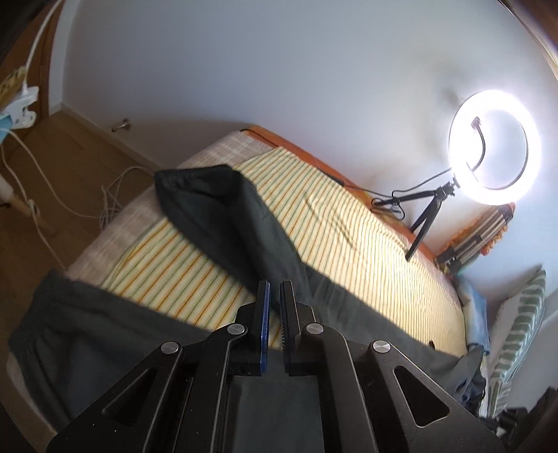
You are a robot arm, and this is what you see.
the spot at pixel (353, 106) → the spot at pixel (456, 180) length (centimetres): 28.3
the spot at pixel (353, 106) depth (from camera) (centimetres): 39.6
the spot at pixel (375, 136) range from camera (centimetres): 42.0
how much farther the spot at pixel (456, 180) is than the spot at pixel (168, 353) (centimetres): 27.2
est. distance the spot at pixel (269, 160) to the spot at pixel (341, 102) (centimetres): 21.9
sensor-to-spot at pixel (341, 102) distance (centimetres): 39.8
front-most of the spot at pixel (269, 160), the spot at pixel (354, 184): spot at pixel (269, 160)
